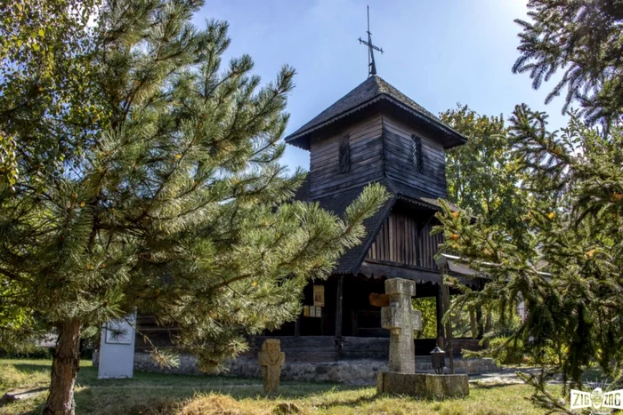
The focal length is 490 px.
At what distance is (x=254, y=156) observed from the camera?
20.6 ft

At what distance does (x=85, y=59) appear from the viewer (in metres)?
5.19

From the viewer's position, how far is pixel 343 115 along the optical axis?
1530 cm

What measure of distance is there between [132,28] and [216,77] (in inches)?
43.7

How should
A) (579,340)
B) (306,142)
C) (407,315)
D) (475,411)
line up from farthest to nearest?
1. (306,142)
2. (407,315)
3. (475,411)
4. (579,340)

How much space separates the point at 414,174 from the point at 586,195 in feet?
39.8

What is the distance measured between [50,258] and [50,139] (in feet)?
5.90

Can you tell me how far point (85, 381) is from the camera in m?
10.0

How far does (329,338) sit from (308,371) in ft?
3.25

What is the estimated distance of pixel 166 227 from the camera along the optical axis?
4.60 metres

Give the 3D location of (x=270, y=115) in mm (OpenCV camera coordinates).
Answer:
(-519, -1149, 6102)

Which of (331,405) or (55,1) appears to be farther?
(331,405)

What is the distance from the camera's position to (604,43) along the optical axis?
5.57 meters

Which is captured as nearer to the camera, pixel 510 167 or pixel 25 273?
pixel 25 273

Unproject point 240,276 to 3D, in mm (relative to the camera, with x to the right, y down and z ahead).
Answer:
(-719, 706, 4949)

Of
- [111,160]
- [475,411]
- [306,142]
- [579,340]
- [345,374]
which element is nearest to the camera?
[579,340]

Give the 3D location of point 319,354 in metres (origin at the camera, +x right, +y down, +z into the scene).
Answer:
(0.22, 3.80, 12.61)

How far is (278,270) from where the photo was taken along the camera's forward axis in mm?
4973

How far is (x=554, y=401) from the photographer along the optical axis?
3.36 m

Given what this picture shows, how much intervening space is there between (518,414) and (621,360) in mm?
2922

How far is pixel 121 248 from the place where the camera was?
5.04 metres

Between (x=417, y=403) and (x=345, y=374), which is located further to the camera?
(x=345, y=374)

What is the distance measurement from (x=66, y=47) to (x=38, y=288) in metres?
2.68
